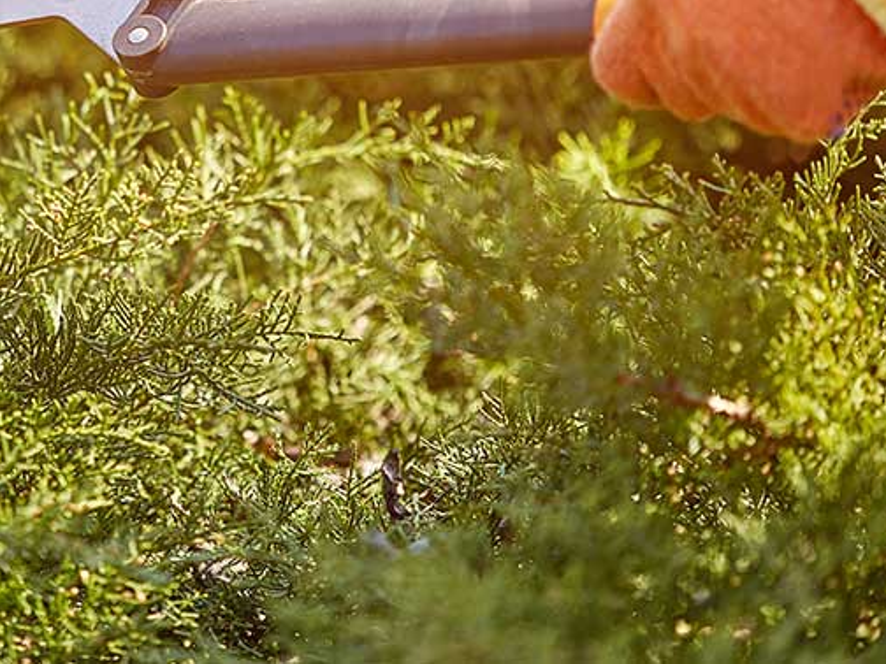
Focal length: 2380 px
<question>So how far away from us is the orange knit glove at (749, 13) in this picture in centimeters? Digits only.</question>
<answer>81.6</answer>
<question>In this picture, how far from the camera is the long gray handle at (384, 28) in centimeters? Digits only.</question>
<answer>88.4</answer>
